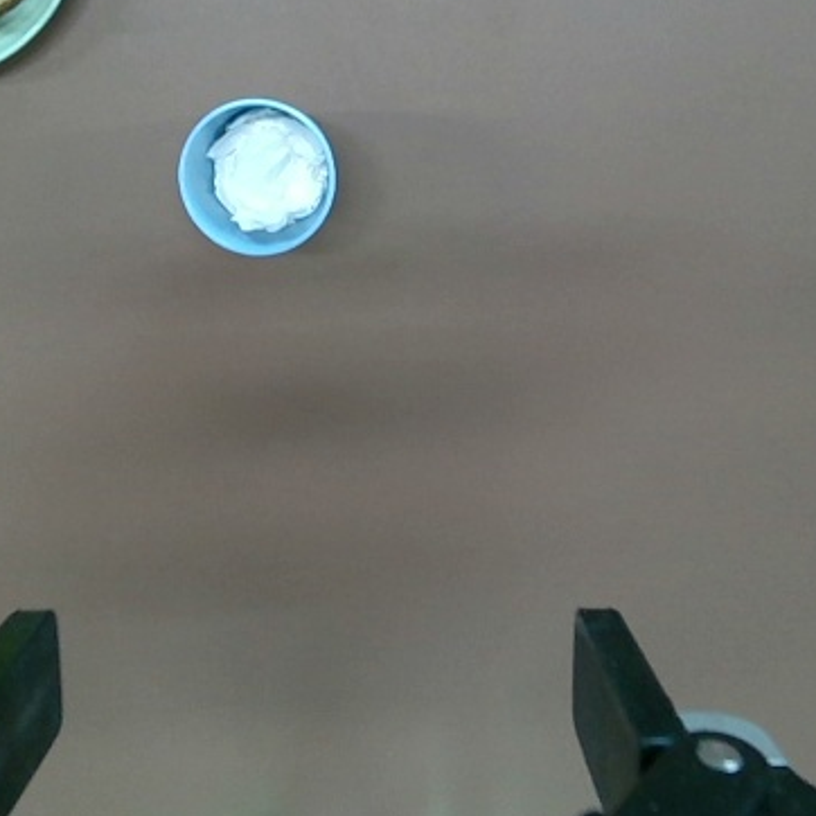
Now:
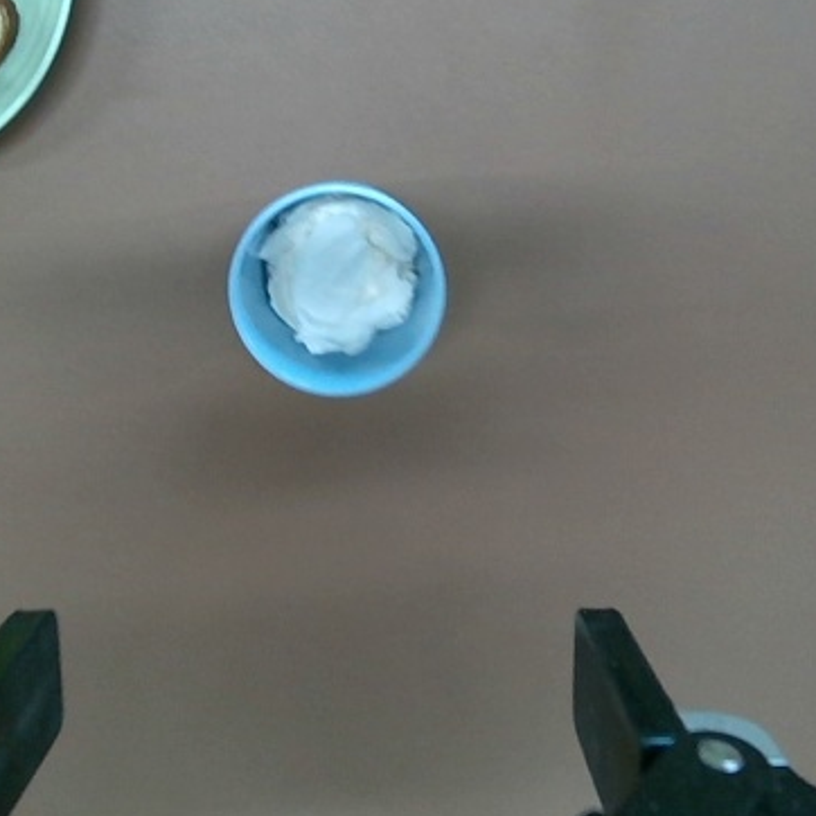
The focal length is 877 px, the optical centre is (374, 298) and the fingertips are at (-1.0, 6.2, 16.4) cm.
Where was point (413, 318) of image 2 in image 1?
[319, 209]
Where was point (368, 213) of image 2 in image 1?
[292, 128]
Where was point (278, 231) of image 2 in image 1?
[223, 137]
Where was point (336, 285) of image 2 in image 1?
[265, 182]
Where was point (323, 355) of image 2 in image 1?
[251, 231]
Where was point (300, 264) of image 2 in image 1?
[239, 165]
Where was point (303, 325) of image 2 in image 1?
[238, 210]
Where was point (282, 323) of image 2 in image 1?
[223, 208]
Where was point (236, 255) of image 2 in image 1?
[190, 152]
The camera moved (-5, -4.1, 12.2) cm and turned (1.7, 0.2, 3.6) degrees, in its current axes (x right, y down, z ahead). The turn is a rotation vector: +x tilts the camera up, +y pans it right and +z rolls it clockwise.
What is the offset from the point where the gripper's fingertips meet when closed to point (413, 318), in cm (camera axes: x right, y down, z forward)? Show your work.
In image 1: (319, 209)
Lens distortion: small
With the camera's turn undone = (319, 209) rotated by (-1.7, -0.2, -3.6) degrees = (311, 239)
Disparity in x = 311 - 413 = -102 px
Pixels from centre = 311 - 374 = -63 px
Depth = (focal length · move right - pixels from centre · move ahead) / disparity = (877 · (-5) - (-63) · 12.2) / (-102) = (-4385 - (-768.6)) / (-102) = -3616.4 / (-102) = 35.5 cm
Right of the camera = (x - centre x) · depth / focal length = (413 - 374) · 35.5 / 877 = 1.6 cm
Down from the camera = (y - centre y) · depth / focal length = (318 - 298) · 35.5 / 877 = 0.8 cm
Offset = (right, down, depth) - fingertips = (1.6, 0.8, 35.5) - (-1.0, 6.2, 16.4) = (2.6, -5.4, 19.1) cm
Between the fingers? no
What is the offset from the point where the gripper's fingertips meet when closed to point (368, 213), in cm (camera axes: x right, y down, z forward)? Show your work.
In image 1: (292, 128)
Lens distortion: small
With the camera's turn undone = (292, 128) rotated by (-1.7, -0.2, -3.6) degrees = (280, 160)
Disparity in x = 280 - 368 = -88 px
Pixels from centre = 280 - 374 = -94 px
Depth = (focal length · move right - pixels from centre · move ahead) / disparity = (877 · (-5) - (-94) · 12.2) / (-88) = (-4385 - (-1146.8)) / (-88) = -3238.2 / (-88) = 36.8 cm
Right of the camera = (x - centre x) · depth / focal length = (368 - 374) · 36.8 / 877 = -0.3 cm
Down from the camera = (y - centre y) · depth / focal length = (213 - 298) · 36.8 / 877 = -3.6 cm
Offset = (right, down, depth) - fingertips = (-0.3, -3.6, 36.8) - (-1.0, 6.2, 16.4) = (0.7, -9.8, 20.4) cm
Between the fingers? no
